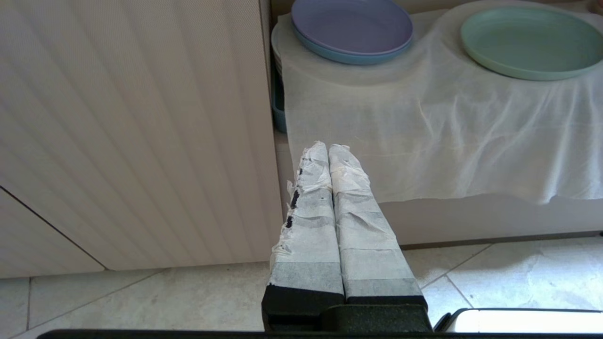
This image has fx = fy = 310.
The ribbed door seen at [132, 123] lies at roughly 37 cm from the camera.
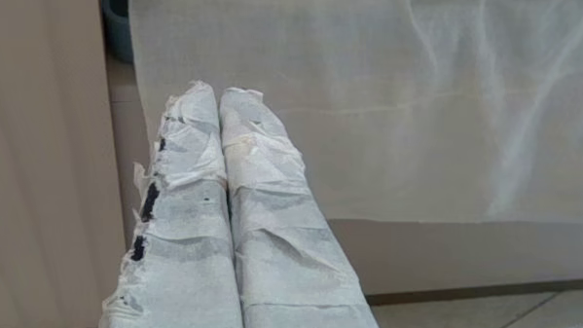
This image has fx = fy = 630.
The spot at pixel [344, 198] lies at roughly 54 cm from the camera.
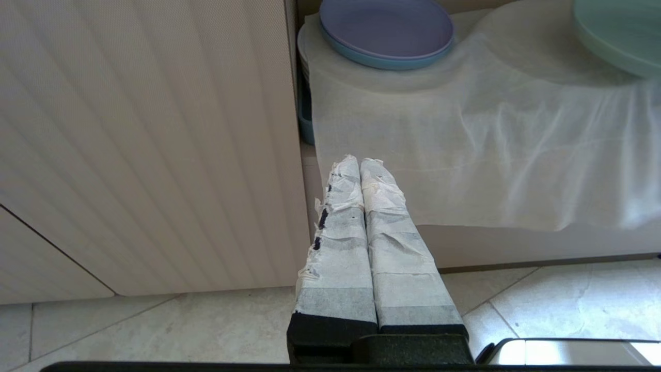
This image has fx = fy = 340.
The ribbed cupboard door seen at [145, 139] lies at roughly 37 cm from the camera.
